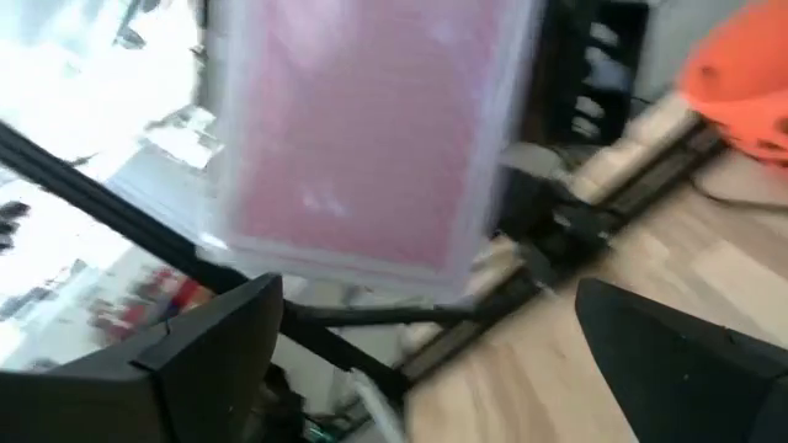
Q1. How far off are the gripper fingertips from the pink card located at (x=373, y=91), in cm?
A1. 5 cm.

